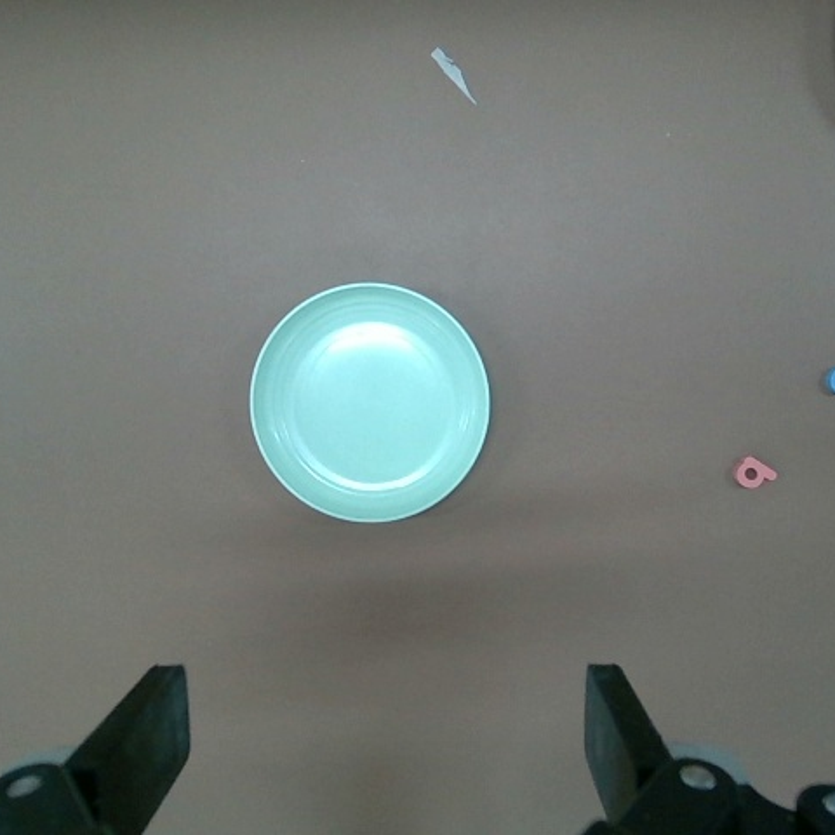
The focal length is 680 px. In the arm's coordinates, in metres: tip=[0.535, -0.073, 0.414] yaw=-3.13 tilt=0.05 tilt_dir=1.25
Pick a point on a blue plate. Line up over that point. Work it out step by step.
Blue plate: at (369, 381)
Spot straight below the gripper: (428, 432)
Error right in the image ≈ -0.047 m
Error up in the image ≈ 0.044 m
Image right, in the arm's axes = (cos(yaw), sin(yaw)) = (cos(-3.13), sin(-3.13)) = (-1.000, -0.012)
Image up, in the arm's axes = (-sin(yaw), cos(yaw)) = (0.012, -1.000)
Move = error right × image right + error up × image up = -0.047 × (-1.000, -0.012) + 0.044 × (0.012, -1.000) = (0.048, -0.043) m
Target = tip + move = (0.535, -0.073) + (0.048, -0.043) = (0.583, -0.116) m
Length of the move = √(0.048² + (-0.043)²) = 0.064 m
Lined up already (within 0.02 m)? 0.064 ≥ 0.02, so no
